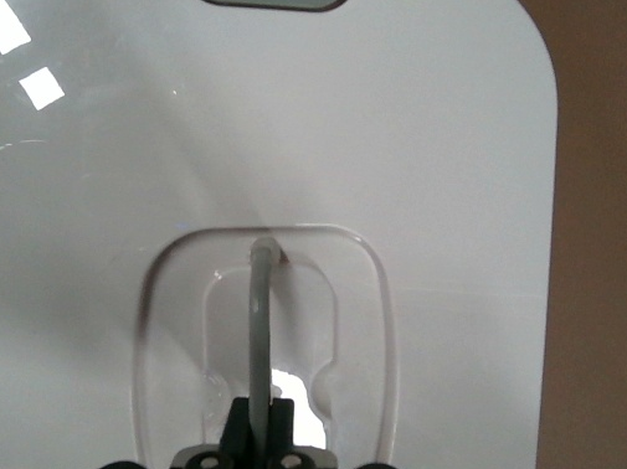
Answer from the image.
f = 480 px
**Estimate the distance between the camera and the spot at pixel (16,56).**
The range from the camera to the spot at pixel (16,56) is 15.4 centimeters.

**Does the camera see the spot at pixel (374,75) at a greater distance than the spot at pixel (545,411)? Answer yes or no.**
no

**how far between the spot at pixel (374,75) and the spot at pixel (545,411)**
Measured in 3D, the distance from the spot at pixel (374,75) to the spot at pixel (545,411) is 49.1 centimeters.

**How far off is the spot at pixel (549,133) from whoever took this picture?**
The spot at pixel (549,133) lies at roughly 18.8 centimeters from the camera.

